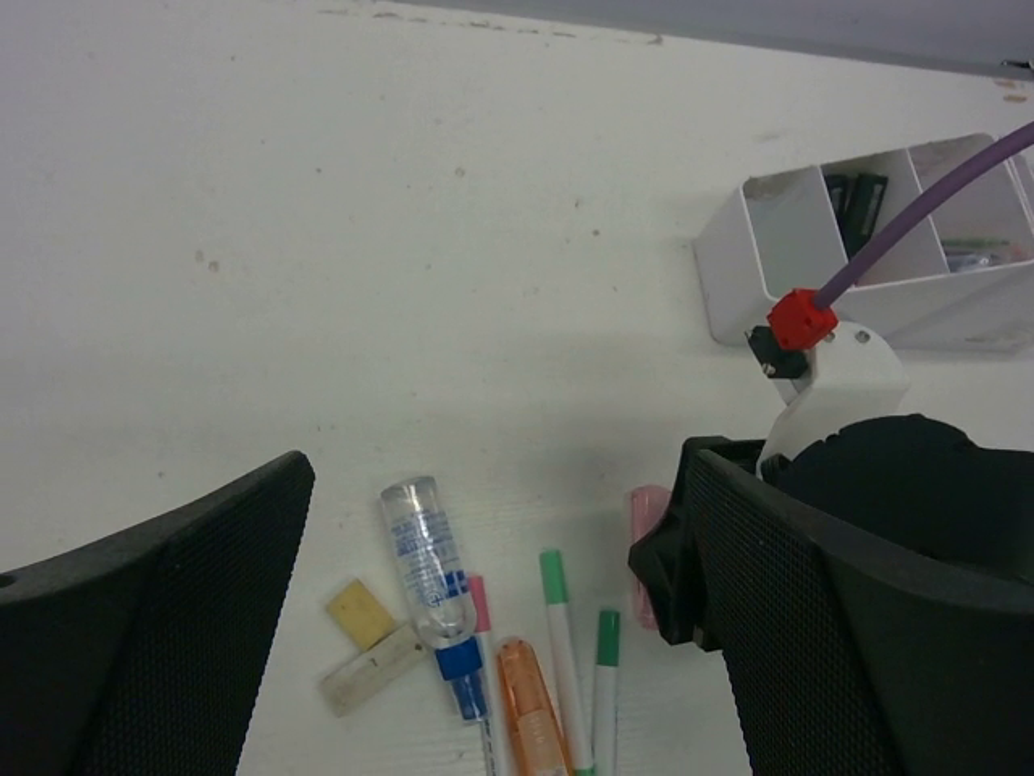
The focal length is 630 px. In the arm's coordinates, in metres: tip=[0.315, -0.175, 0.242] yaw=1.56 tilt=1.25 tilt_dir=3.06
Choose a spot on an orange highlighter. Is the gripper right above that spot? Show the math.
Orange highlighter: pixel (540, 752)
Where the gripper would land: (423, 587)
Gap right in the picture ≈ 0.067 m
Gap up in the picture ≈ -0.080 m
Picture right, in the arm's axes = (cos(yaw), sin(yaw)) = (cos(1.56), sin(1.56)) = (0.011, 1.000)
Picture up, in the arm's axes = (-sin(yaw), cos(yaw)) = (-1.000, 0.011)
Move = gap right × picture right + gap up × picture up = 0.067 × (0.011, 1.000) + (-0.080) × (-1.000, 0.011) = (0.081, 0.066) m
New position = tip + move = (0.315, -0.175) + (0.081, 0.066) = (0.396, -0.109) m
Distance to move = √(0.081² + 0.066²) = 0.104 m
Lined up (within 0.02 m)? 0.104 ≥ 0.02, so no
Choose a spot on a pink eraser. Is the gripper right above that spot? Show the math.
Pink eraser: pixel (648, 501)
Where the gripper would land: (423, 587)
Gap right in the picture ≈ 0.136 m
Gap up in the picture ≈ 0.055 m
Picture right, in the arm's axes = (cos(yaw), sin(yaw)) = (cos(1.56), sin(1.56)) = (0.011, 1.000)
Picture up, in the arm's axes = (-sin(yaw), cos(yaw)) = (-1.000, 0.011)
Move = gap right × picture right + gap up × picture up = 0.136 × (0.011, 1.000) + 0.055 × (-1.000, 0.011) = (-0.054, 0.137) m
New position = tip + move = (0.315, -0.175) + (-0.054, 0.137) = (0.261, -0.038) m
Distance to move = √((-0.054)² + 0.137²) = 0.147 m
Lined up (within 0.02 m)? 0.147 ≥ 0.02, so no
